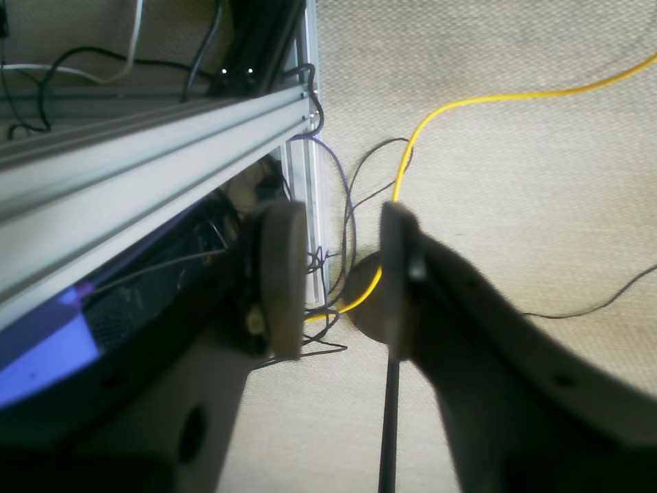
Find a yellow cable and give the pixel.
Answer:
(517, 96)

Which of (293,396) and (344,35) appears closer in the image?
(344,35)

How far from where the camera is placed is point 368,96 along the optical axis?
655 mm

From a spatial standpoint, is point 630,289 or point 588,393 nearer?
point 588,393

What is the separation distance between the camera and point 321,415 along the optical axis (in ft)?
3.48

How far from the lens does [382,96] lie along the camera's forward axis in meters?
0.65

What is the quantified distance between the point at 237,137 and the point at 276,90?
0.15 meters

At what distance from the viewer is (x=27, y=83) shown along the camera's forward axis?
0.82m

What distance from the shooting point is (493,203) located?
691 millimetres

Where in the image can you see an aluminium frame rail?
(108, 157)

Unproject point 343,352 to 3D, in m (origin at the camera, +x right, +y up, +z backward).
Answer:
(0.038, -0.266, -0.937)

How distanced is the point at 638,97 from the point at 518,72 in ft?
0.62

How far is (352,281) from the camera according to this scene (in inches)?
31.51

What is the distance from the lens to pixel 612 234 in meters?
0.67

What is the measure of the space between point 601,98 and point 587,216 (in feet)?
0.67

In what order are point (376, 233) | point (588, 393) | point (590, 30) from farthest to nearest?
point (376, 233)
point (590, 30)
point (588, 393)

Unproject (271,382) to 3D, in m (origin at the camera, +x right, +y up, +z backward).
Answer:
(-0.156, -0.374, -1.038)

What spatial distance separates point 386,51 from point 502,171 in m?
0.29

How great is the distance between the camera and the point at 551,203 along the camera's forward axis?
66.8 centimetres
